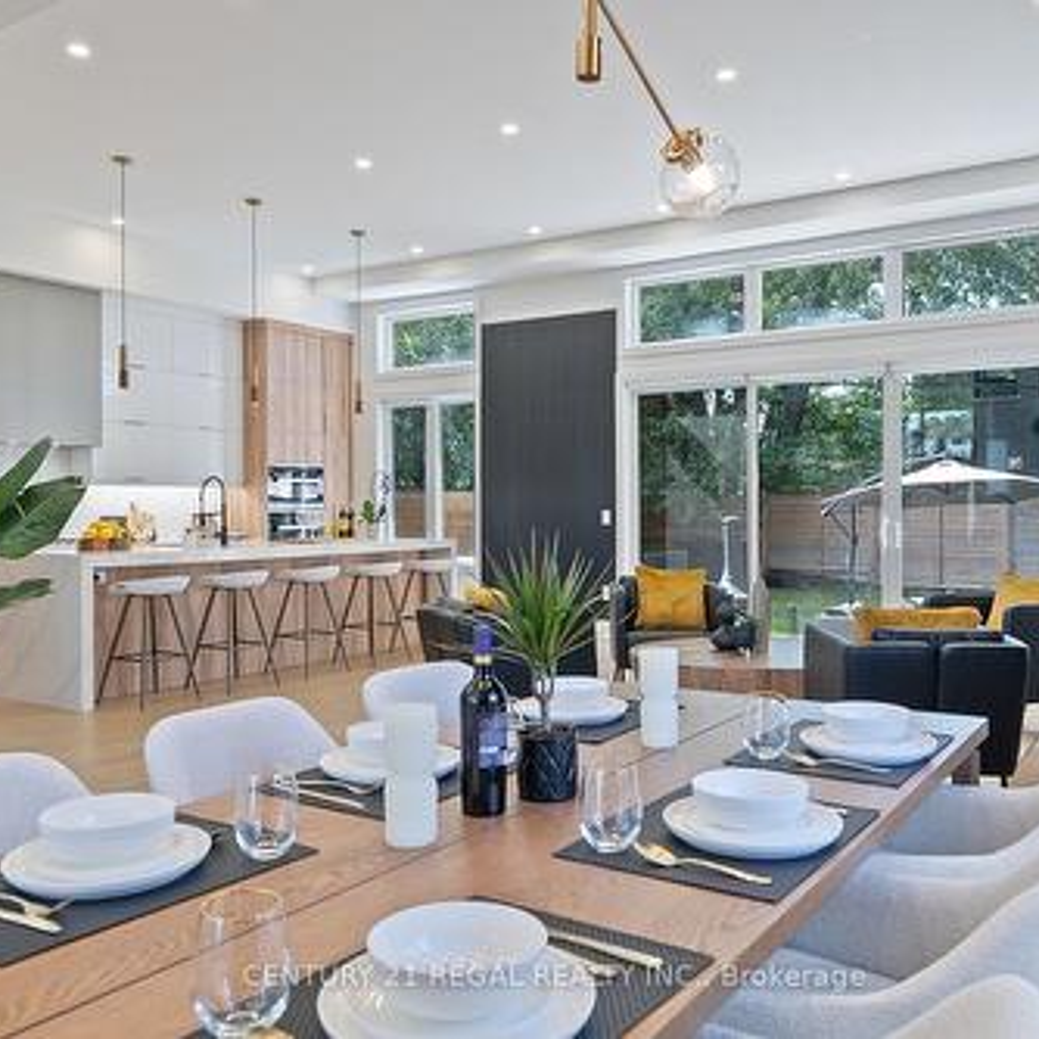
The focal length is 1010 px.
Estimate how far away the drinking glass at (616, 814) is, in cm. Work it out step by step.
Opposite edges: (613, 764), (612, 854)
True span ≈ 13.4 cm
Apparent span = √((613 − 612)² + (854 − 764)²) = 90 px
Distance from the camera = focal length × true span / apparent span = 1010 × 13.4 / 90 = 150.4 cm
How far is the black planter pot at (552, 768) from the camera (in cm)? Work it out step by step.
Opposite edges: (548, 722), (548, 803)
True span ≈ 14.1 cm
Apparent span = 803 − 722 = 81 px
Distance from the camera = focal length × true span / apparent span = 1010 × 14.1 / 81 = 175.8 cm
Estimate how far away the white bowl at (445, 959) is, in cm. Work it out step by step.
Opposite edges: (364, 945), (548, 945)
True span ≈ 19.4 cm
Apparent span = 548 − 364 = 184 px
Distance from the camera = focal length × true span / apparent span = 1010 × 19.4 / 184 = 106.5 cm
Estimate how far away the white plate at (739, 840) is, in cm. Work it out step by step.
Opposite edges: (664, 825), (842, 834)
True span ≈ 26.5 cm
Apparent span = √((842 − 664)² + (834 − 825)²) = 178 px
Distance from the camera = focal length × true span / apparent span = 1010 × 26.5 / 178 = 150.4 cm
